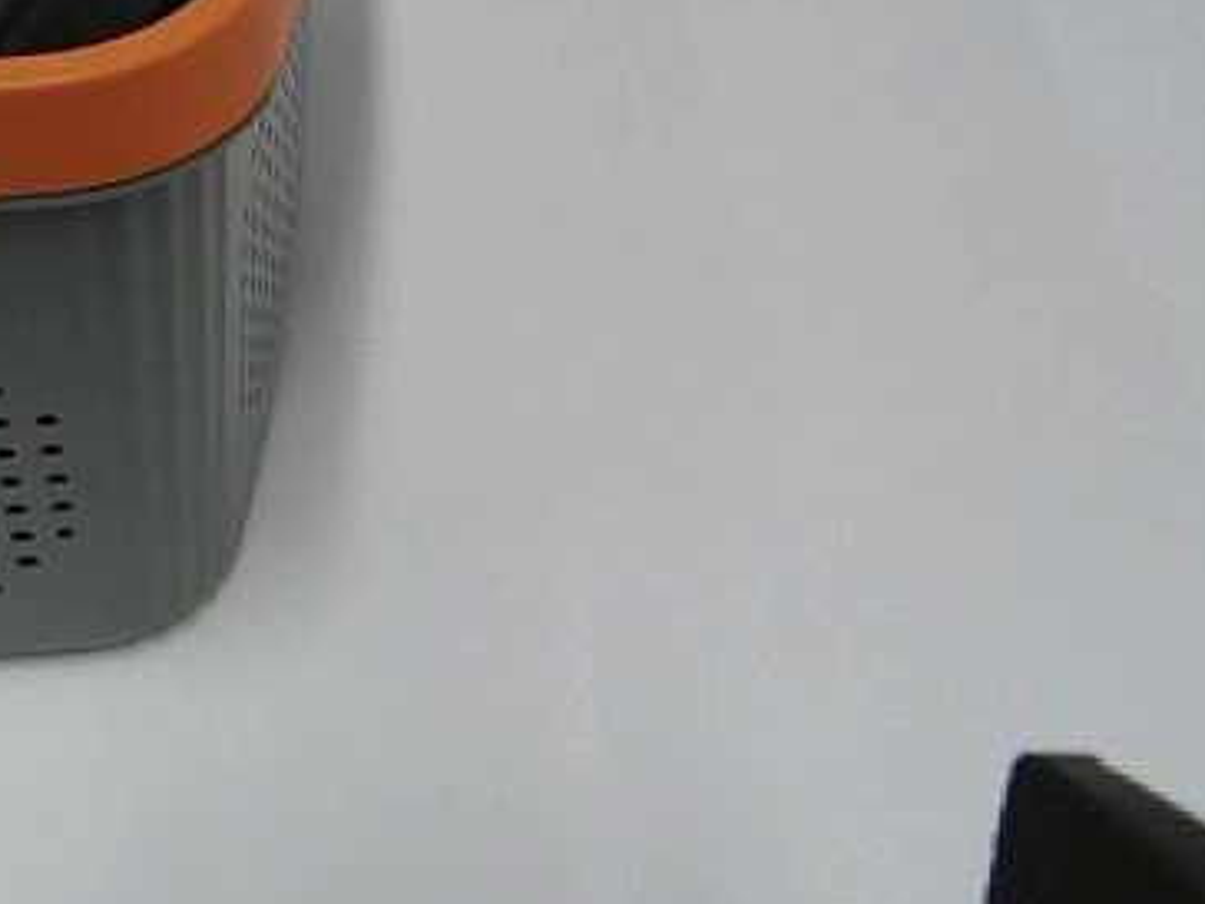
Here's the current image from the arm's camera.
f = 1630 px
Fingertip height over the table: 24.9 cm.
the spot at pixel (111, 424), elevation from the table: 9.4 cm.
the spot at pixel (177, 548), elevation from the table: 3.7 cm.
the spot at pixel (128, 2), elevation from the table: 12.1 cm.
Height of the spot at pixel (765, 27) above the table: 0.0 cm.
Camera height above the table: 36.0 cm.
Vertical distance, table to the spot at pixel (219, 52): 18.7 cm.
